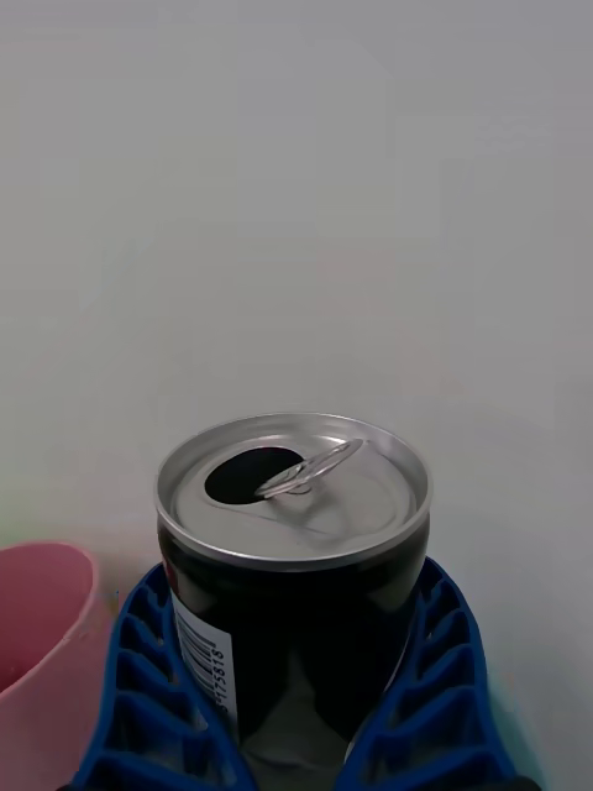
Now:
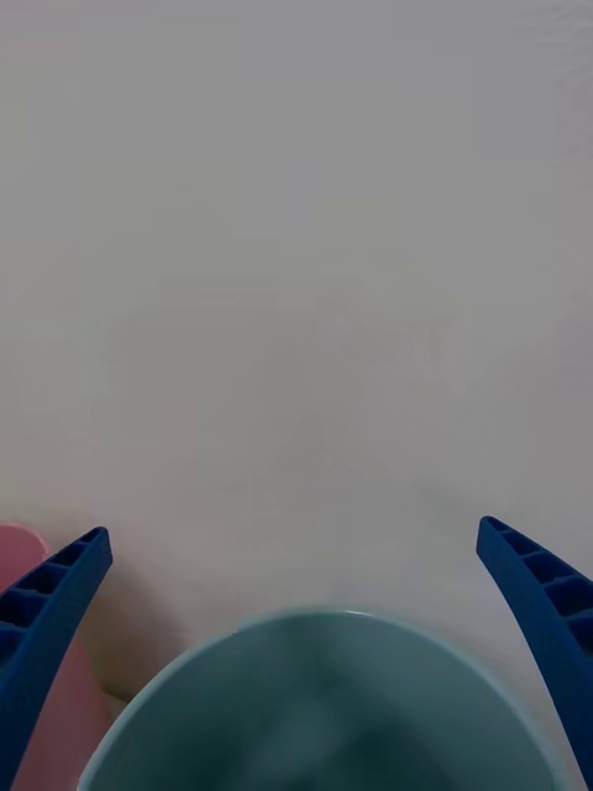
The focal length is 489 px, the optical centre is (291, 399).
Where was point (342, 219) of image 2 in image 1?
[347, 278]
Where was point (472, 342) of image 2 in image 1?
[462, 380]
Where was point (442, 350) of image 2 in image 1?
[437, 386]
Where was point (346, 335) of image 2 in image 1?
[354, 375]
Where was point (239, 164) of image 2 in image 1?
[259, 235]
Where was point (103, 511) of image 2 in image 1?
[146, 530]
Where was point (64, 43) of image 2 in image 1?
[116, 144]
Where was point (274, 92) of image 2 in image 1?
[287, 177]
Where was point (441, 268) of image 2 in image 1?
[432, 318]
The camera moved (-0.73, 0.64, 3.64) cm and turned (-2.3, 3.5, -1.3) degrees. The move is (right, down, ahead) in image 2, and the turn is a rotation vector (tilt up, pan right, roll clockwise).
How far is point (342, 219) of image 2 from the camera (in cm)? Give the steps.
In image 1: (347, 278)
Lens distortion: small
Without the rotation = (347, 278) rotated by (2.3, -3.5, 1.3) degrees = (320, 259)
Shift in y = 259 - 219 = 40 px
Pixels from centre = 259 - 399 = -140 px
Depth = (focal length * move down - pixels from centre * move ahead) / shift = (489 * 0.64 - (-140) * 3.64) / 40 = (312.96 - (-509.6)) / 40 = 822.56 / 40 = 20.6 cm
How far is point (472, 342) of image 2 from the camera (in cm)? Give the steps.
In image 1: (462, 380)
Lens distortion: small
Without the rotation = (462, 380) rotated by (2.3, -3.5, 1.3) degrees = (430, 364)
Shift in x = 430 - 472 = -42 px
Pixels from centre = 430 - 291 = 139 px
Depth = (focal length * move right - pixels from centre * move ahead) / shift = (489 * (-0.73) - 139 * 3.64) / (-42) = (-356.97 - 505.96) / (-42) = -862.93 / (-42) = 20.5 cm
